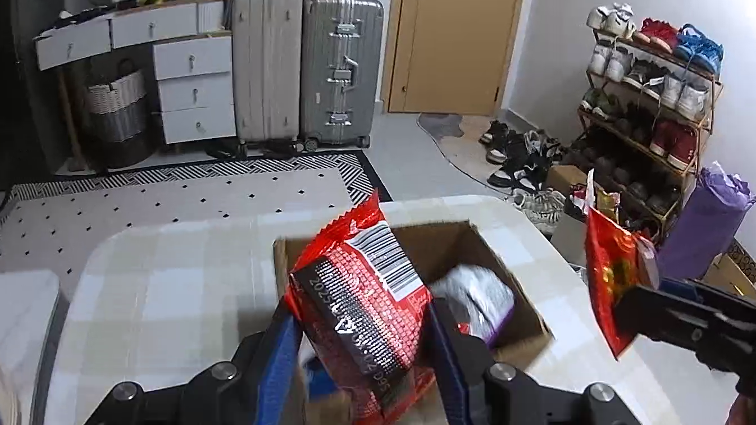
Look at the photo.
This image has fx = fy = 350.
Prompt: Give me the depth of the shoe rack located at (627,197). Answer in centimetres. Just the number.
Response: 126.5

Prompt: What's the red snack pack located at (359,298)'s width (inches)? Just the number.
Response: 1.7

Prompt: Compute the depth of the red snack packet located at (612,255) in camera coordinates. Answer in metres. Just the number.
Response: 0.116

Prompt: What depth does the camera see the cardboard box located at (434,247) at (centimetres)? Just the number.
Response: 34.9

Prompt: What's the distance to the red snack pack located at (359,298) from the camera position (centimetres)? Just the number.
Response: 10.8

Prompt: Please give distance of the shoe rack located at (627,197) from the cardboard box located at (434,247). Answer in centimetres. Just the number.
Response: 146.0

